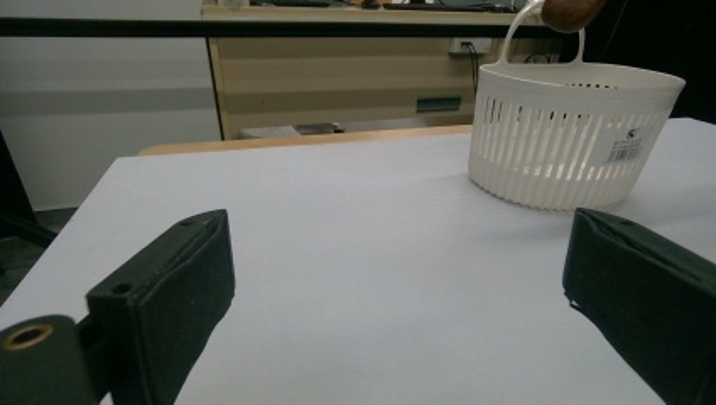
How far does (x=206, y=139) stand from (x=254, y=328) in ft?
4.31

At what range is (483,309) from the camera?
203 millimetres

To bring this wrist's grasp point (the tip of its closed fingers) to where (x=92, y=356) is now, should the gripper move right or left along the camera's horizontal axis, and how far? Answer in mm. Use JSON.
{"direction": "left", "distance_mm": 50}

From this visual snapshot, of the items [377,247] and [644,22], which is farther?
[644,22]

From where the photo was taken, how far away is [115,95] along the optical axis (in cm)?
119.3

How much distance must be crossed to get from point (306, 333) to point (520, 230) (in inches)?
7.07

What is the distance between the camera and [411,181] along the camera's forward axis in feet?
1.14

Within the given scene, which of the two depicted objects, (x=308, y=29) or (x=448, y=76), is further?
(x=448, y=76)

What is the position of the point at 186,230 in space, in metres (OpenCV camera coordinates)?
(-0.038, 0.006, 0.080)

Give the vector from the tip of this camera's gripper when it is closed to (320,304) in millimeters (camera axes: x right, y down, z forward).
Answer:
(-31, 49, 90)

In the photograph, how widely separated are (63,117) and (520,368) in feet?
4.84

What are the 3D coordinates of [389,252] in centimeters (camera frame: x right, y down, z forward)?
(2.1, 3.3, 24.8)

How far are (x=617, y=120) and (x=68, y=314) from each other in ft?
1.19

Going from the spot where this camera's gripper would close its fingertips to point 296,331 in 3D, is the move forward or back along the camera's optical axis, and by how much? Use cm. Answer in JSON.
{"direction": "forward", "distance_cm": 7.3}

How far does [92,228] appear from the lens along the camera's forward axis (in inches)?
10.37

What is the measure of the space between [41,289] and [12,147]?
134.0 cm

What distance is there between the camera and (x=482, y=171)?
0.32m

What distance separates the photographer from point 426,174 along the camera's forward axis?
36.0cm

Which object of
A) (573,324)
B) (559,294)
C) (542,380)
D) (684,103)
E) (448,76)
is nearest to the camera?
(542,380)

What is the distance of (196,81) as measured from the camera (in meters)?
1.26

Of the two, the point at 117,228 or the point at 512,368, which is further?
the point at 117,228

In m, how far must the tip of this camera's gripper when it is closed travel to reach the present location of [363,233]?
0.15

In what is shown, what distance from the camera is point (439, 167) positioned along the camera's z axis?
0.38 metres

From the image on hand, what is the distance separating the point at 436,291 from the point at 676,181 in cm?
31.5

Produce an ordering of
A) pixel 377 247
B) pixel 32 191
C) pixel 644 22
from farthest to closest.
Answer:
pixel 32 191 → pixel 644 22 → pixel 377 247

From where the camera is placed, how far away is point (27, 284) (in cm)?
21.2

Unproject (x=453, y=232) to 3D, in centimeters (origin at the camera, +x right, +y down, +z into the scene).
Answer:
(7.0, 2.2, 27.2)
